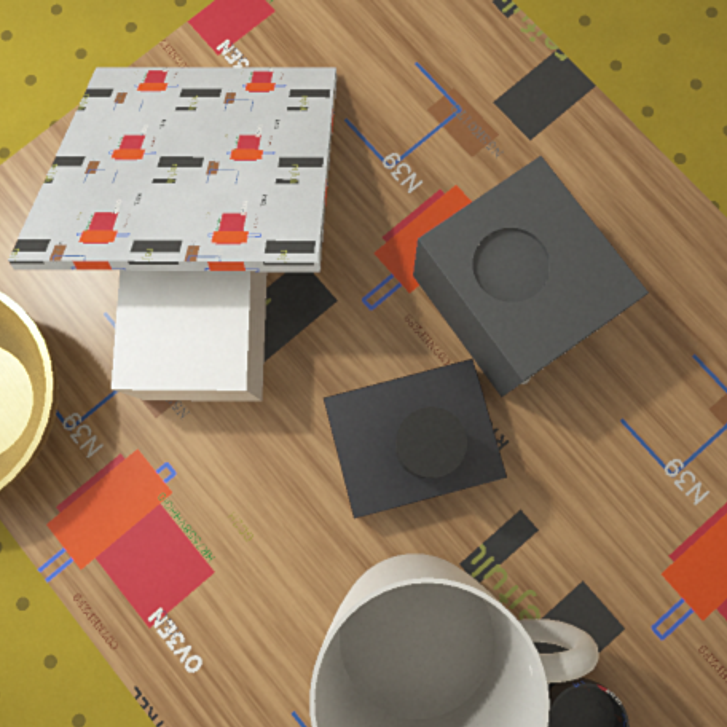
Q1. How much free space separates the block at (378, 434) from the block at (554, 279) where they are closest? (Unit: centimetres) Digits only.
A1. 0.5

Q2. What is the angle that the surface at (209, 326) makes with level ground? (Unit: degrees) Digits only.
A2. 0

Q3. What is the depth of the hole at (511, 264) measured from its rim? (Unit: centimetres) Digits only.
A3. 0.3

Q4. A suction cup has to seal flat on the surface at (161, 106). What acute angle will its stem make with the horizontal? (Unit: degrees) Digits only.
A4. 63

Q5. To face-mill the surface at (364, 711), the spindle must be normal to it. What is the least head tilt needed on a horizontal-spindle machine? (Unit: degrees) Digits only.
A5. 2

